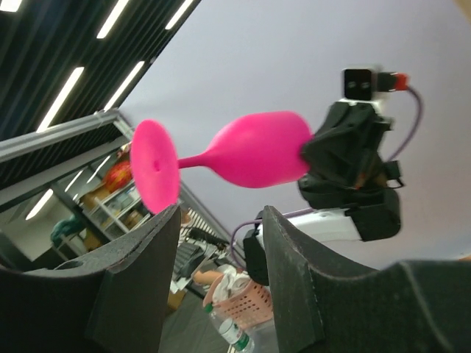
the disc at x=154, y=163 horizontal side vs hand = Left.
gripper approach distance the disc at x=154, y=163 = 72 mm.
